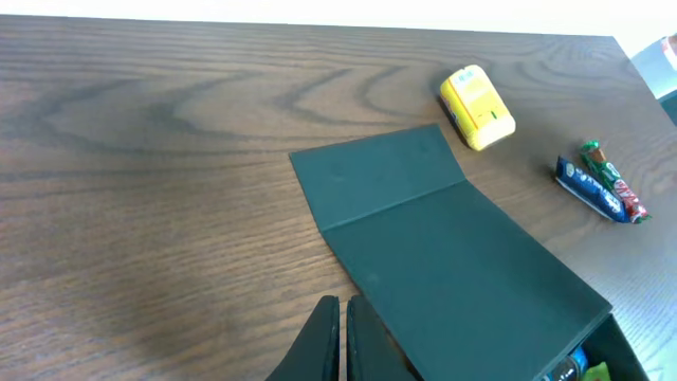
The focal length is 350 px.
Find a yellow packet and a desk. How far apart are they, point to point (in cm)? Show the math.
Yellow packet: at (476, 106), depth ≈ 40.1 cm
Desk: at (160, 159), depth ≈ 26.9 cm
Gap in the image plane ≈ 31.0 cm
Depth gap = 40.1 − 26.9 = 13.2 cm
Straight-line distance = √(gap in the image plane² + depth gap²) = √(31.0² + 13.2²) = 33.7 cm
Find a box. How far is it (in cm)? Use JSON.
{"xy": [444, 254], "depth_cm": 30.7}
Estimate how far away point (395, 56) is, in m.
0.441
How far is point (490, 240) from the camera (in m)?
0.332
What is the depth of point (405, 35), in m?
0.469
